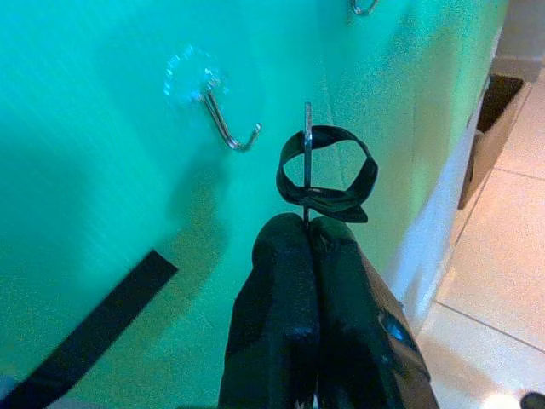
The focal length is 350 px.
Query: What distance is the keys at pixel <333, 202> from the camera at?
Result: 0.099 metres
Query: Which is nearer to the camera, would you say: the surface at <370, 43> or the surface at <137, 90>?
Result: the surface at <137, 90>
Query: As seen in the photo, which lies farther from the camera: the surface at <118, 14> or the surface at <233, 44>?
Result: the surface at <233, 44>
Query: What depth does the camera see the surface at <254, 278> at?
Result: 0.072 metres
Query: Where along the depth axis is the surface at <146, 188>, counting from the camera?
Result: 0.114 metres
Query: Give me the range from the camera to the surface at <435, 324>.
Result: 0.845 metres
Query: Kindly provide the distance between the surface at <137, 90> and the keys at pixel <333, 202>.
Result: 0.065 metres
